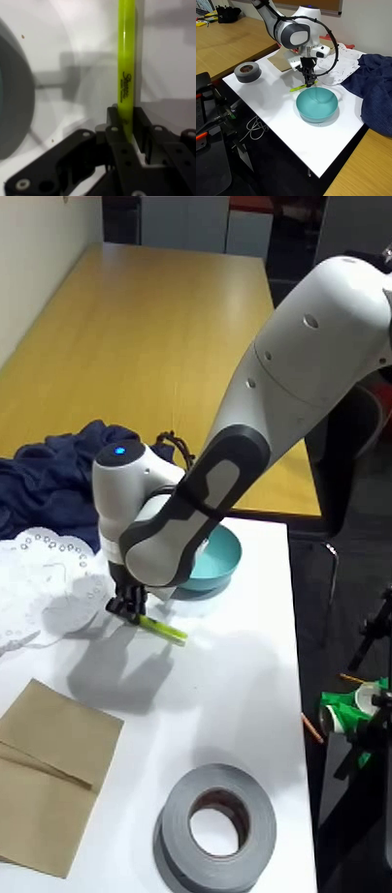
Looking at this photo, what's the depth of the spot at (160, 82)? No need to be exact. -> 18 cm
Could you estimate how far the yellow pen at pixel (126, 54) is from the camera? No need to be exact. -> 15 cm
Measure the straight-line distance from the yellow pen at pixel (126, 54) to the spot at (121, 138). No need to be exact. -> 6 cm
